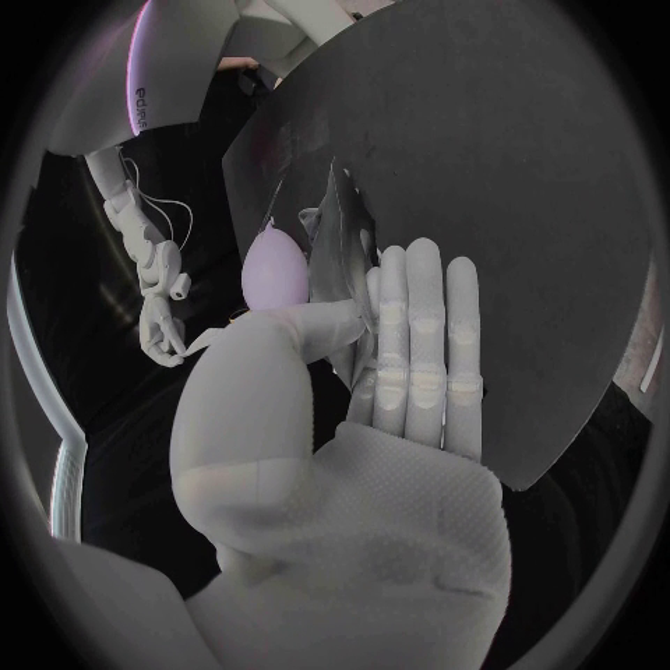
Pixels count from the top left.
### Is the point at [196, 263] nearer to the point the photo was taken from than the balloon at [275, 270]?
No

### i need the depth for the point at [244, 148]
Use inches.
About 18.6 in

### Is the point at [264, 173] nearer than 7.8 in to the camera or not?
No

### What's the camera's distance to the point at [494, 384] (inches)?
About 8.5 in

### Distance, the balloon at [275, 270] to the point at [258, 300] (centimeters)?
About 6.3 cm

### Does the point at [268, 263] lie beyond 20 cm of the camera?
Yes

